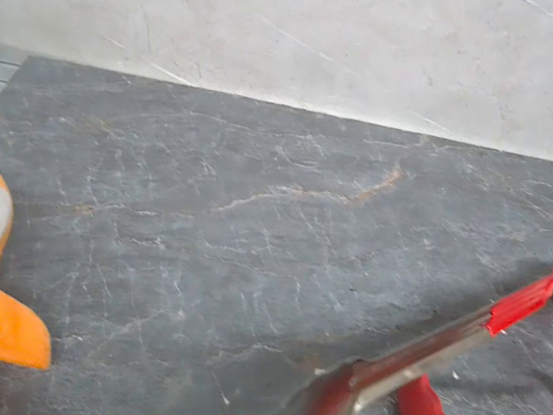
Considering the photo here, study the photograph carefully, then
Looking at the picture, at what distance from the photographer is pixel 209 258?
34.3cm

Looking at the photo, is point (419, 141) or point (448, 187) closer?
point (448, 187)

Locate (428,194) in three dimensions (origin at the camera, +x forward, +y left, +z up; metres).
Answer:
(0.442, -0.126, 0.008)

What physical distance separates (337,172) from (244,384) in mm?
210

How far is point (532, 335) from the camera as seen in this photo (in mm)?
350

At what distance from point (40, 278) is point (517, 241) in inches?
13.99

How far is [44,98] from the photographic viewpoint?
439 millimetres

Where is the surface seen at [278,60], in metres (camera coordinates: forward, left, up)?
(0.501, -0.001, 0.125)

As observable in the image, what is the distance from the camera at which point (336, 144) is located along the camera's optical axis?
47.0 cm

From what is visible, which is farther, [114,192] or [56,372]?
[114,192]

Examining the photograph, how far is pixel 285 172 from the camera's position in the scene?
42.7cm

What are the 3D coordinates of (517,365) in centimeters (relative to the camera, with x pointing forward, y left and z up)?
(32.8, -15.4, -9.6)

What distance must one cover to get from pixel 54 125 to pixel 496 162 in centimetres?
39.2

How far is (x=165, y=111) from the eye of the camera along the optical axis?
45.5cm

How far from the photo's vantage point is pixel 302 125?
47.9cm

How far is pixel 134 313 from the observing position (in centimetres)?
30.1

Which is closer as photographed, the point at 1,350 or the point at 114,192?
the point at 1,350

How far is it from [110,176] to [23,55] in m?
0.18

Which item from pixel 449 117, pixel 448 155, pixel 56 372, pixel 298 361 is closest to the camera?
pixel 56 372

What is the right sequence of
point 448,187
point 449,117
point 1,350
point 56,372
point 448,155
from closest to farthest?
point 1,350 → point 56,372 → point 448,187 → point 448,155 → point 449,117

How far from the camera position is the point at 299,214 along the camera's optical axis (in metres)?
0.39

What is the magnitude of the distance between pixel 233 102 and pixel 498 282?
267 mm
